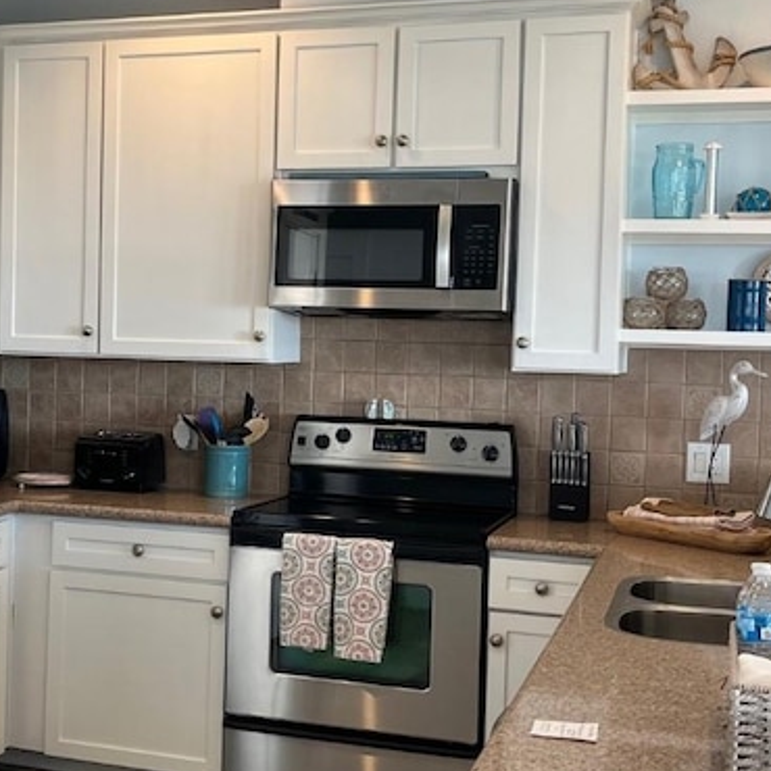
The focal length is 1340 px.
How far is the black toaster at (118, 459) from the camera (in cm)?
425.0
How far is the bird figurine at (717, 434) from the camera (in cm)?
363.5
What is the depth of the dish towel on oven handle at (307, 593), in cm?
365.2
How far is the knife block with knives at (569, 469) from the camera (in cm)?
393.9
